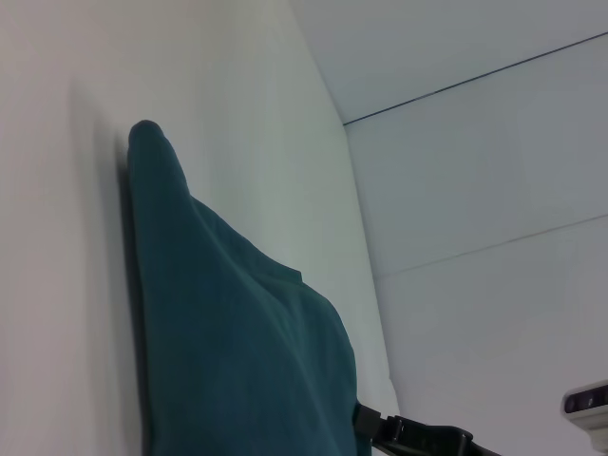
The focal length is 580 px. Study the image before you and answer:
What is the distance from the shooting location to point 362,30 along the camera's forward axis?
105.0cm

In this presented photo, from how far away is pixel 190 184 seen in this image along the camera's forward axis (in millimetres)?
380

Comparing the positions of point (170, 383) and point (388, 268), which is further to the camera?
point (388, 268)

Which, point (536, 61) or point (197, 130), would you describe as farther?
point (536, 61)

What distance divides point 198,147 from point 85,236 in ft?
0.56

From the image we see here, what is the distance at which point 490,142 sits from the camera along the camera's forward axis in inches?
42.06

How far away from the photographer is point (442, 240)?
102.1 centimetres

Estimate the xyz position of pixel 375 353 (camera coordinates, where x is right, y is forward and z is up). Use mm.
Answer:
(115, 854, -181)

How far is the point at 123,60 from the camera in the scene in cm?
34.1

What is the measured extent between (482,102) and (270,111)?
609 millimetres

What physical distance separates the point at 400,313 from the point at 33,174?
0.82 meters

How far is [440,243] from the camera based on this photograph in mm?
1019

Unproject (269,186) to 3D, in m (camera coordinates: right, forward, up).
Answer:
(-0.027, 0.563, 0.044)

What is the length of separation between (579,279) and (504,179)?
8.66 inches

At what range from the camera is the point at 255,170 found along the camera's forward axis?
1.745ft

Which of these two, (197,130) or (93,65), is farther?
(197,130)

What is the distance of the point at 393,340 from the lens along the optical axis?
97.0cm

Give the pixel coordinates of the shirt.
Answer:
(237, 342)
